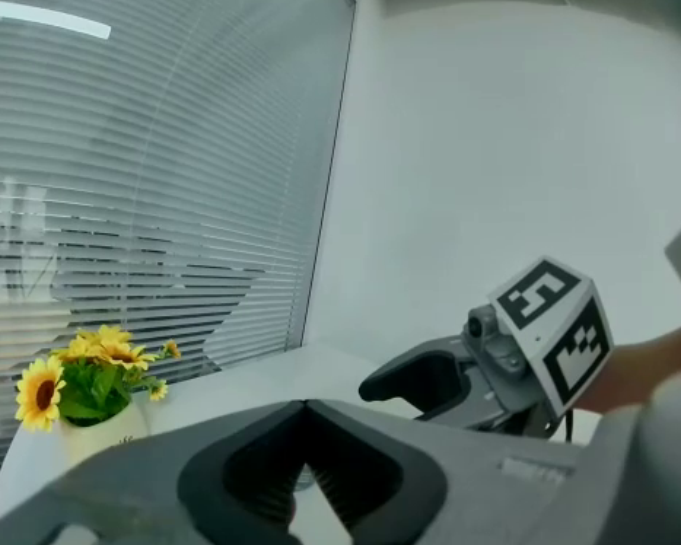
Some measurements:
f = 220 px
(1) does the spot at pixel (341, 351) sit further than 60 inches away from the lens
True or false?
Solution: False
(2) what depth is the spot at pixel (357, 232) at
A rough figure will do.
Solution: 69 centimetres, roughly.
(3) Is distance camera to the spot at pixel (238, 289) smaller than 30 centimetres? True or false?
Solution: False
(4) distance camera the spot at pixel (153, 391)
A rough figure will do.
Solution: About 24 centimetres.
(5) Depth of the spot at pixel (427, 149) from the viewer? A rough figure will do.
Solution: Roughly 60 centimetres from the viewpoint.
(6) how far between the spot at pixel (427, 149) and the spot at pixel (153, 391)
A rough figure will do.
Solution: About 85 centimetres apart.
